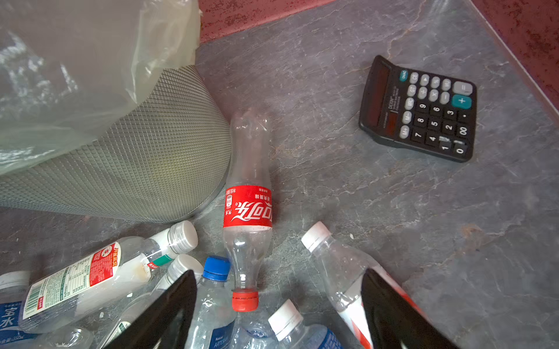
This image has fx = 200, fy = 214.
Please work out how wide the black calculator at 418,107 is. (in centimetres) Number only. 14.6
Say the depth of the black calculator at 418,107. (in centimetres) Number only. 26.6
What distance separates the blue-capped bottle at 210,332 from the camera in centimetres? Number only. 20.0
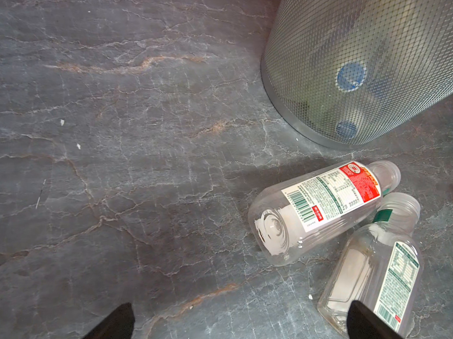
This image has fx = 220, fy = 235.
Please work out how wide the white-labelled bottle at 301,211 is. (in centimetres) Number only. 5.8
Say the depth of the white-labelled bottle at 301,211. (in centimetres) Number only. 17.2
